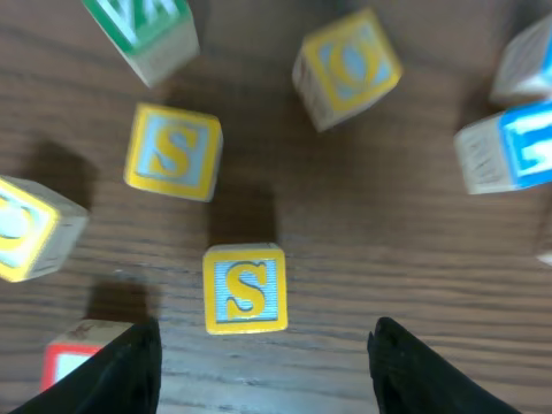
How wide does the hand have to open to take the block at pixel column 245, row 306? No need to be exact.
30 millimetres

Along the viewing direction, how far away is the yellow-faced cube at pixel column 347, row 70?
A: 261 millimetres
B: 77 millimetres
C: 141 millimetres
C: 141 millimetres

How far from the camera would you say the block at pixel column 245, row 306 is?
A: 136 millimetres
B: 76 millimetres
A: 136 millimetres

